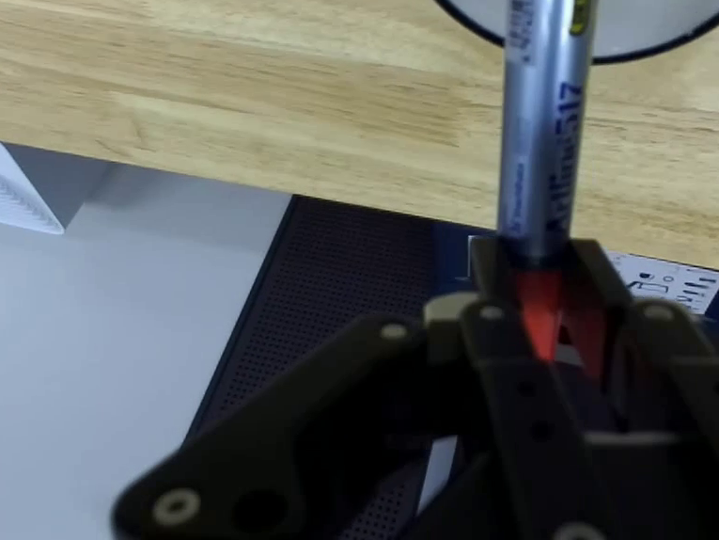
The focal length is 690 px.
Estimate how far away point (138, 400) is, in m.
1.008
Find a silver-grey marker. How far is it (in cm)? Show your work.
Pixel: (547, 115)
Opposite edges: (504, 60), (590, 65)
Size in pixels = sqrt((590 - 504)^2 + (65 - 60)^2) = 86 px
True size ≈ 1.7 cm
Depth = focal length * true size / size in pixels = 690 * 1.7 / 86 = 13.6 cm
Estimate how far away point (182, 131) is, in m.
0.422
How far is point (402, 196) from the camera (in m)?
0.423
